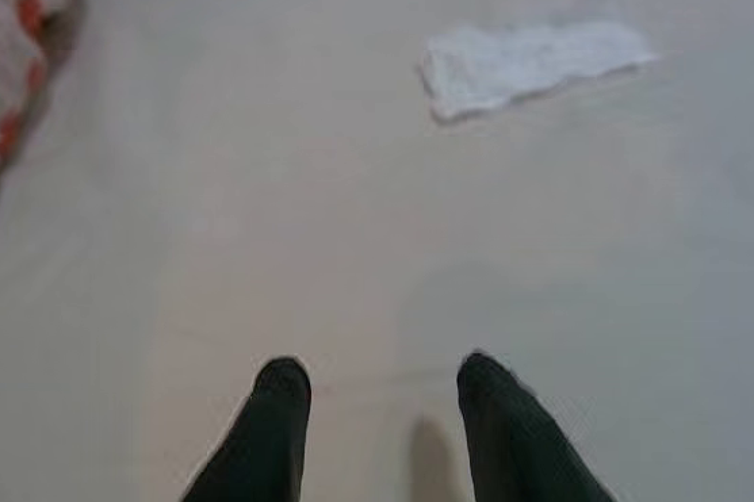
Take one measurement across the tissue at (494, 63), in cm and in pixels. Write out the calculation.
Physical size ≈ 8.9 cm
Endpoints: (423, 86), (621, 24)
Size in the image = √((621 − 423)² + (86 − 24)²) = 207 px
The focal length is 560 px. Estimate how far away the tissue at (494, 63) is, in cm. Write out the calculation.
Depth = focal length × physical size ÷ size in the image = 560 × 8.9 ÷ 207 = 24.1 cm
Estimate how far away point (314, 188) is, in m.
0.212
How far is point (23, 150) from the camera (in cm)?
27.5
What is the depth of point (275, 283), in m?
0.186
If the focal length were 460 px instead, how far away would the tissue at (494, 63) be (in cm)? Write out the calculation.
Depth = focal length × physical size ÷ size in the image = 460 × 8.9 ÷ 207 = 19.8 cm
